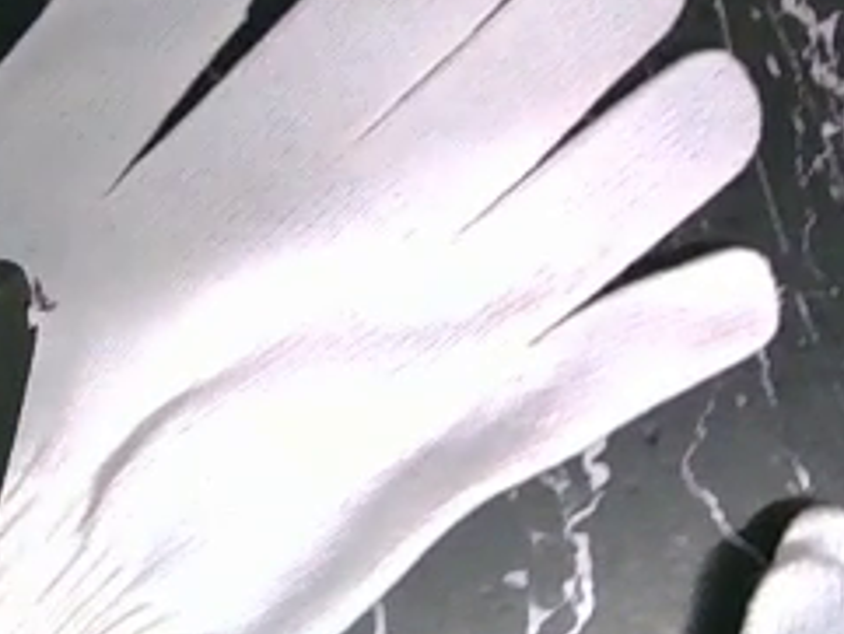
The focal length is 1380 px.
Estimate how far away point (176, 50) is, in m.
0.264
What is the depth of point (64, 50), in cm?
25.7
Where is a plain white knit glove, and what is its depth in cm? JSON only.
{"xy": [327, 320], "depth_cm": 26.5}
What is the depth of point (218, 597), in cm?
24.8
